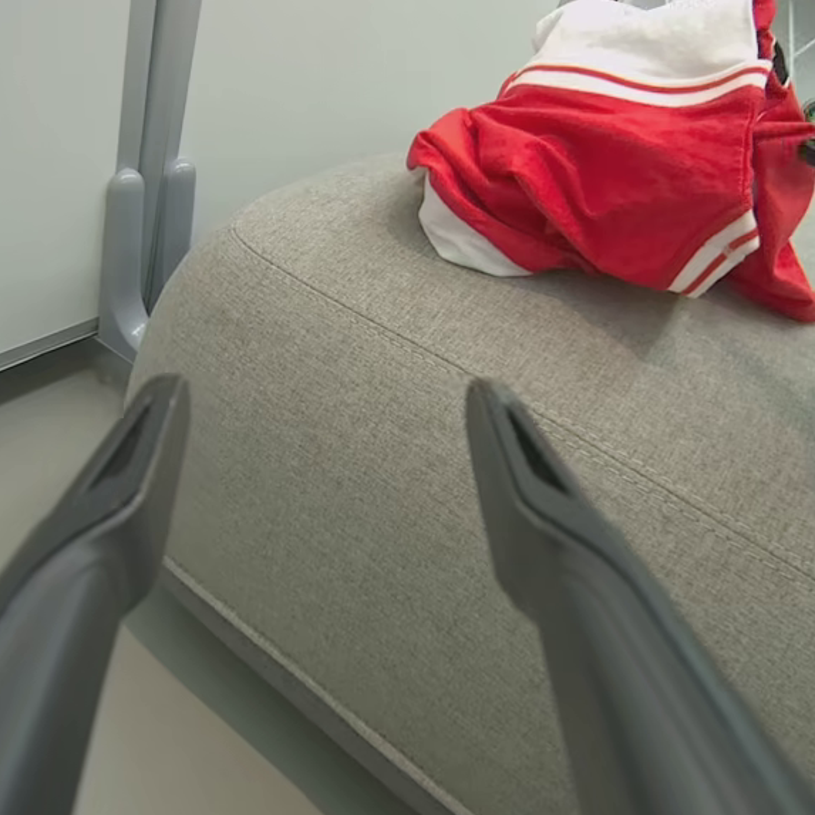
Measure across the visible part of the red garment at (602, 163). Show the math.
Physical size ≈ 17.3 cm
Opposite edges: (426, 176), (795, 149)
Apparent size = √((795 − 426)² + (176 − 149)²) = 370 px
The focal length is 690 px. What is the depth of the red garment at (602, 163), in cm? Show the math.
Distance from the camera = focal length × physical size / apparent size = 690 × 17.3 / 370 = 32.3 cm
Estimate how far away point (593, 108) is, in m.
0.322
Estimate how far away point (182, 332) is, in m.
0.386
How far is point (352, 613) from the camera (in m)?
0.352
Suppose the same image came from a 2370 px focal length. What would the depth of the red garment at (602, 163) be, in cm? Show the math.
Distance from the camera = focal length × physical size / apparent size = 2370 × 17.3 / 370 = 110.8 cm
